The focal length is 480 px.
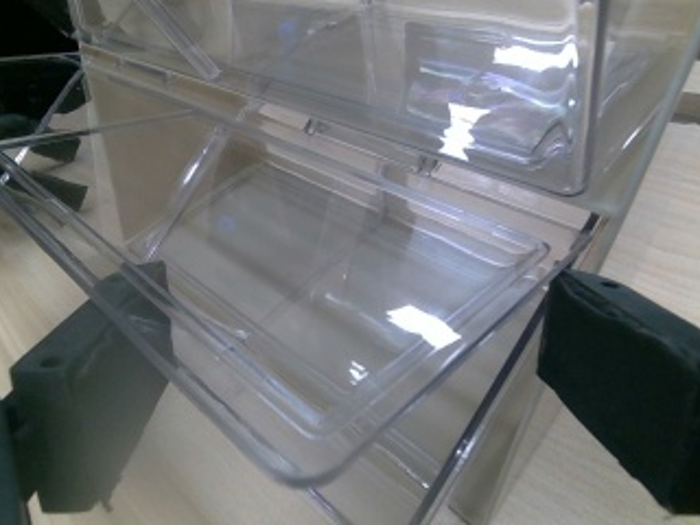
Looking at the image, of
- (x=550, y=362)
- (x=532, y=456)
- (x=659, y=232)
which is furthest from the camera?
(x=659, y=232)

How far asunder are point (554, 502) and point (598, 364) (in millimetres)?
129

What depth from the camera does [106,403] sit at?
0.071m

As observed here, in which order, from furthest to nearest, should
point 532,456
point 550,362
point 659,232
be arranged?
point 659,232
point 532,456
point 550,362

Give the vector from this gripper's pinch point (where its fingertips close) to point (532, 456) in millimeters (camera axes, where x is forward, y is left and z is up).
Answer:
(85, -73, -72)

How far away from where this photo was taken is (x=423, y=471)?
0.197 metres

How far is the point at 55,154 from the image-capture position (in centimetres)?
39.6

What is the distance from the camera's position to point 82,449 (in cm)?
6.5

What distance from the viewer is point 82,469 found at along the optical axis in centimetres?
6.5

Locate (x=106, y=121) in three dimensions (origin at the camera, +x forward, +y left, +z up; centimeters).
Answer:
(26.4, 14.1, 8.2)

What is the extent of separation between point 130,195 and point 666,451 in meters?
0.297

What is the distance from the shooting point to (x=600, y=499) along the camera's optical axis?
0.184 meters

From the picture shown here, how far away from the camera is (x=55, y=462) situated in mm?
64

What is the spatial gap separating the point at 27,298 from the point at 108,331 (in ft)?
0.920

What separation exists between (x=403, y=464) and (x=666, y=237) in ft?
0.648

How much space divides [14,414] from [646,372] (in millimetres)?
91

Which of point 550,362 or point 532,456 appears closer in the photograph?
point 550,362

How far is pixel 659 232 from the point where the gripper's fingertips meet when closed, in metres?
0.242

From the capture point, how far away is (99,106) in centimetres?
25.6

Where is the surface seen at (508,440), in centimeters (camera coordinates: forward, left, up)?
(15.4, -5.0, -5.6)

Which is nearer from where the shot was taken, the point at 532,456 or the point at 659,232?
the point at 532,456

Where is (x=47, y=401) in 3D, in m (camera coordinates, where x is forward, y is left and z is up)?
(0.061, 0.041, -0.019)

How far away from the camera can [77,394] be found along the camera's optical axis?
6.3 centimetres

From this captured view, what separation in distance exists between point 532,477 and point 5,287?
331mm
